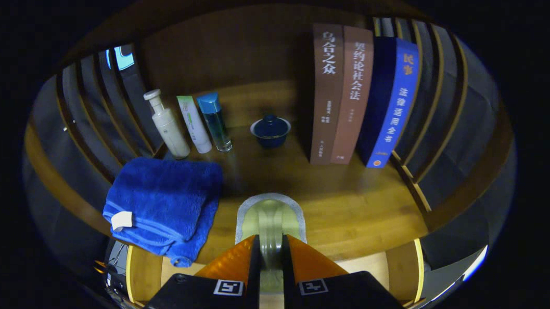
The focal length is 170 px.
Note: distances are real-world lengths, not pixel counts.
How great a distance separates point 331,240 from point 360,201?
86 millimetres

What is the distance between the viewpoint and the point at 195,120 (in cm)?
29.8

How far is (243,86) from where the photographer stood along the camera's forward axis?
348 mm

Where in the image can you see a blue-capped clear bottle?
(215, 122)

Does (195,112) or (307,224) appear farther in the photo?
(195,112)

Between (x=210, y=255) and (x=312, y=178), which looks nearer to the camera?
(x=210, y=255)

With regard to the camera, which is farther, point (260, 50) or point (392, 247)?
point (260, 50)

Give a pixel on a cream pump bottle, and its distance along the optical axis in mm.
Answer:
(167, 125), 286 mm

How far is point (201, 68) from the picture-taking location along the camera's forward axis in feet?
1.00

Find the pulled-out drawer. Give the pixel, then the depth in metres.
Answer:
(359, 266), 0.154 metres

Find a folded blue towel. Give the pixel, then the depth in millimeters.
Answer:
[164, 202], 186 millimeters

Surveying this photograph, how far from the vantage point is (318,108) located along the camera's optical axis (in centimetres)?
22.6

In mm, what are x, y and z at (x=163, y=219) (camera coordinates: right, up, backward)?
(-140, -90, -163)

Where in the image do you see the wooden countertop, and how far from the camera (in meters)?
(351, 207), 0.226 meters

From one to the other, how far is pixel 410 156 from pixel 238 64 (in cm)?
39.5

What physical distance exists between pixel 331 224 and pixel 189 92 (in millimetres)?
421

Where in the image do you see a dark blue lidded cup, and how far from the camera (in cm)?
(270,131), 31.5 cm

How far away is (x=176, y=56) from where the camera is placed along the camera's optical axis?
0.888 feet

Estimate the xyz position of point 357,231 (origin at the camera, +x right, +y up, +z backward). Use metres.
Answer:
(0.117, -0.120, -0.194)

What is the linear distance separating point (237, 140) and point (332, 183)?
23.0 cm

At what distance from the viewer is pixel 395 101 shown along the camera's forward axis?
185mm

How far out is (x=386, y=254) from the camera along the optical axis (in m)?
0.16

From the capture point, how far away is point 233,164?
0.32 m
